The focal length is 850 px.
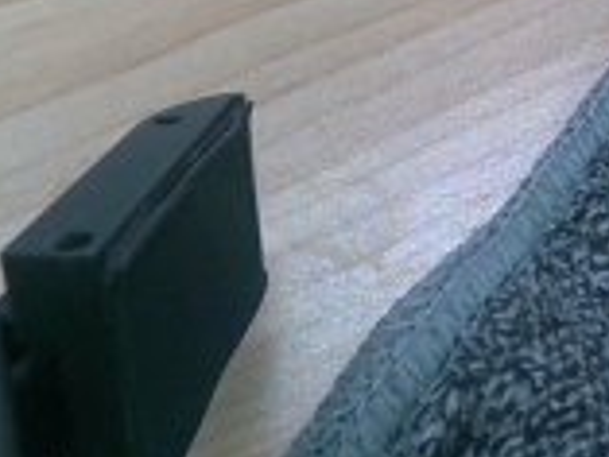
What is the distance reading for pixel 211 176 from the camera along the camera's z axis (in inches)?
3.57

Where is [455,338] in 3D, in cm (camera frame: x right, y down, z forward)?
(1.8, 1.3, 10.0)

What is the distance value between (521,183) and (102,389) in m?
0.07

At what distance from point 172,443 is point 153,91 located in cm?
6.5

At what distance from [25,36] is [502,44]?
0.244 feet

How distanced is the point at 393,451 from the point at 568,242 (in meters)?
0.04

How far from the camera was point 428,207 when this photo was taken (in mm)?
127

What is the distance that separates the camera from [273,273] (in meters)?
0.12

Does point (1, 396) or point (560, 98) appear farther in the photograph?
point (560, 98)

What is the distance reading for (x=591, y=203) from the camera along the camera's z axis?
11.0cm

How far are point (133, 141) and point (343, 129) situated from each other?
0.05m

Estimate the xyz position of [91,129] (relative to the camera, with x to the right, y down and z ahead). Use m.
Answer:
(-0.030, -0.015, 0.132)

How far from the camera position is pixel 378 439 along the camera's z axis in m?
0.10

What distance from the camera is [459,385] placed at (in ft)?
0.32

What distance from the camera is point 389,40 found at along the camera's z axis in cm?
13.8

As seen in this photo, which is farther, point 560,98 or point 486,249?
point 560,98

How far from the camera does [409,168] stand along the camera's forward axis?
129 millimetres

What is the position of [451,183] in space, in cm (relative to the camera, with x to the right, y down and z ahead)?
(2.3, -0.7, 12.8)

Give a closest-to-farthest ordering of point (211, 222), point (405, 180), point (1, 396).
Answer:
point (1, 396) → point (211, 222) → point (405, 180)

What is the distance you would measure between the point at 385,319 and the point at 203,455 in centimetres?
2.8

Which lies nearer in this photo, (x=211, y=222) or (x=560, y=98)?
(x=211, y=222)

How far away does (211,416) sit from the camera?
0.380ft

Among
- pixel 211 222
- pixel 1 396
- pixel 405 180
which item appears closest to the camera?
pixel 1 396
